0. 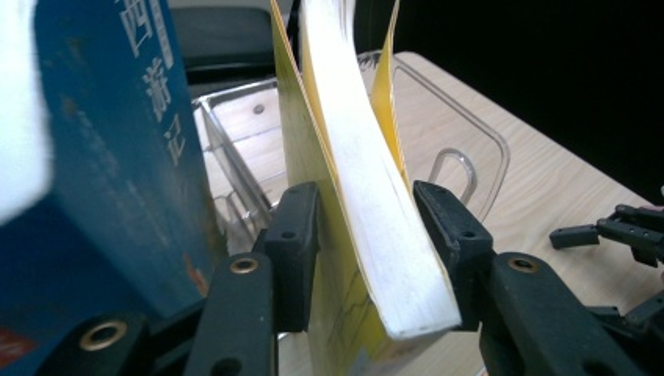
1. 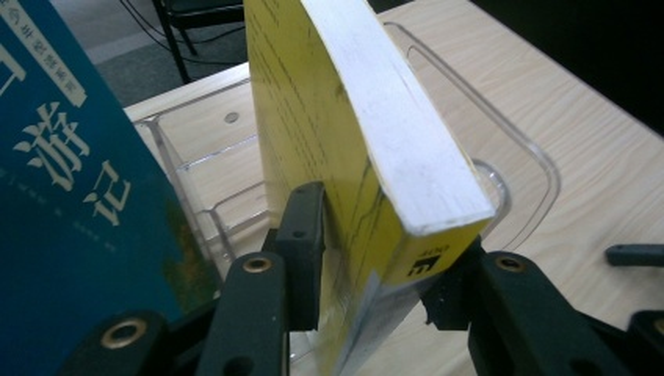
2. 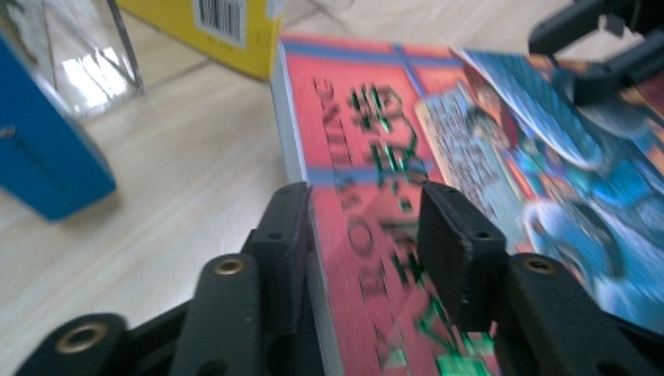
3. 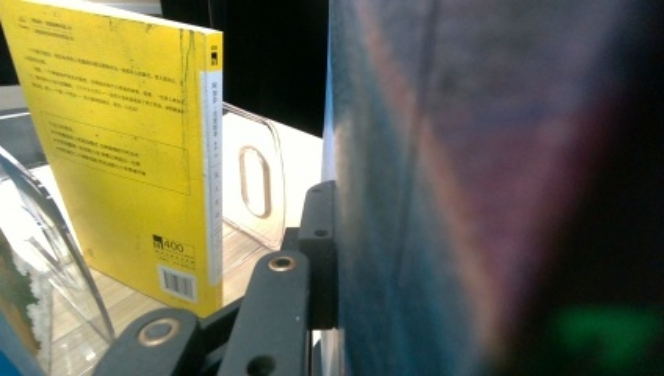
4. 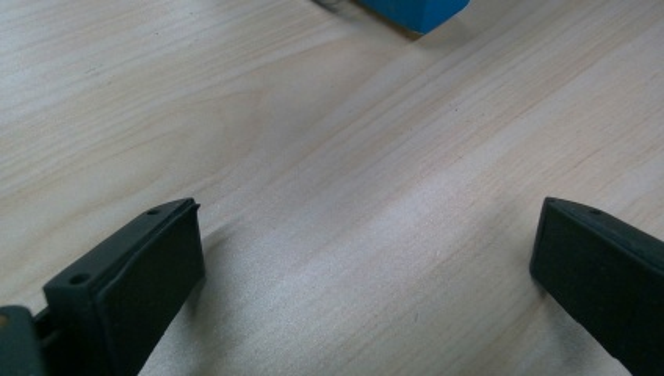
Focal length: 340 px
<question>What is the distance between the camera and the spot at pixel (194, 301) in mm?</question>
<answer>94 millimetres.</answer>
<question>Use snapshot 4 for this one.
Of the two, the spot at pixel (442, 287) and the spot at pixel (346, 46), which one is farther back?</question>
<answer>The spot at pixel (346, 46).</answer>
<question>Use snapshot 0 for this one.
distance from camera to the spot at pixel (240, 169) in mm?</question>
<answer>192 millimetres.</answer>
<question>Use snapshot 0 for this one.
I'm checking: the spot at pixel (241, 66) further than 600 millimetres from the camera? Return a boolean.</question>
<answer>True</answer>
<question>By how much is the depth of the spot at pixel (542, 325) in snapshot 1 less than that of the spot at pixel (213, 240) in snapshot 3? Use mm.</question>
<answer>193 millimetres.</answer>
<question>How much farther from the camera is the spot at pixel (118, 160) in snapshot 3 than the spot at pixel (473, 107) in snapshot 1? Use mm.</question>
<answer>39 millimetres.</answer>
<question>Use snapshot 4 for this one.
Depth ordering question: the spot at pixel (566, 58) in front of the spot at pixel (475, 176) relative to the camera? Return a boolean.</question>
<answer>False</answer>
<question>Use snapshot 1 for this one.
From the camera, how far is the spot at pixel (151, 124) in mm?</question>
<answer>172 millimetres.</answer>
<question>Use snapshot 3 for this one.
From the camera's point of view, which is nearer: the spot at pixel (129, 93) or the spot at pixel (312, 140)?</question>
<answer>The spot at pixel (129, 93).</answer>
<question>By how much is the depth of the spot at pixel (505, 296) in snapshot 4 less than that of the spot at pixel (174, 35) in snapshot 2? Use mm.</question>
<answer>120 millimetres.</answer>
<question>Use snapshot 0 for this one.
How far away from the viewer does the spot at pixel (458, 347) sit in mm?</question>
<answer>278 millimetres.</answer>
